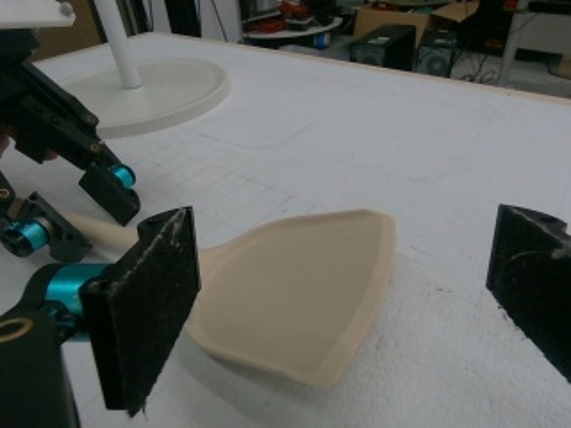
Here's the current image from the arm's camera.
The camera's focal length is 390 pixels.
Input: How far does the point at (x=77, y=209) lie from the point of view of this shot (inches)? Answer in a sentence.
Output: From the viewpoint of this photo, the point at (x=77, y=209) is 10.7 inches away.
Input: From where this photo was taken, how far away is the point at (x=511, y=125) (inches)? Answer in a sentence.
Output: Looking through the camera, the point at (x=511, y=125) is about 12.8 inches away.
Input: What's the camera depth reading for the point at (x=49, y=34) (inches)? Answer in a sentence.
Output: The camera sees the point at (x=49, y=34) at a depth of 62.9 inches.
